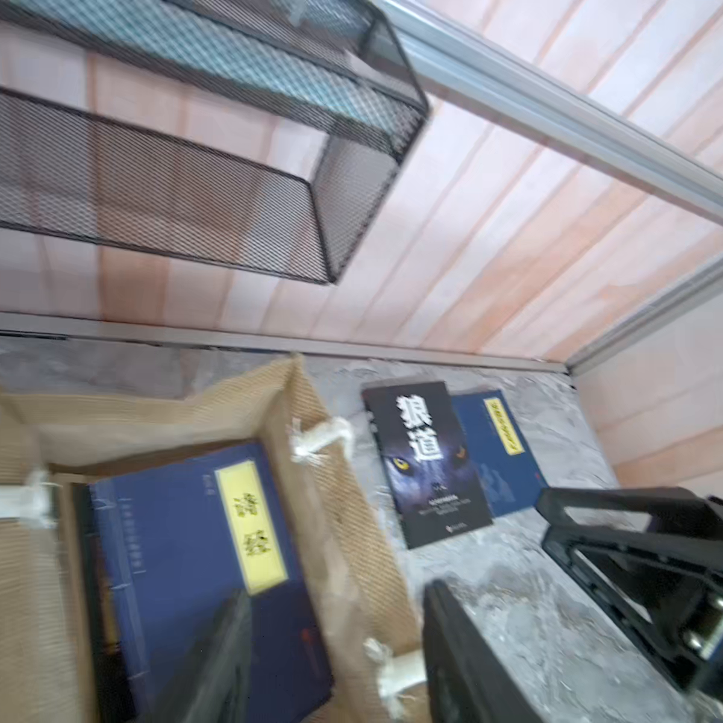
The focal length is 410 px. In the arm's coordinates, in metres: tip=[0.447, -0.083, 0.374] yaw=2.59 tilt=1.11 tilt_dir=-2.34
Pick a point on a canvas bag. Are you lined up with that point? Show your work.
Canvas bag: pixel (88, 438)
Where the gripper would land if it went straight down: (181, 646)
Gap right in the picture ≈ -0.093 m
Gap up in the picture ≈ 0.096 m
Picture right, in the arm's axes = (cos(yaw), sin(yaw)) = (cos(2.59), sin(2.59)) = (-0.852, 0.524)
Picture up, in the arm's axes = (-sin(yaw), cos(yaw)) = (-0.524, -0.852)
Move = gap right * picture right + gap up * picture up = -0.093 * (-0.852, 0.524) + 0.096 * (-0.524, -0.852) = (0.029, -0.131) m
Target = tip + move = (0.447, -0.083) + (0.029, -0.131) = (0.476, -0.214) m
Length of the move = sqrt(0.029^2 + (-0.131)^2) = 0.134 m
Lined up (within 0.02 m)? 0.134 >= 0.02, so no
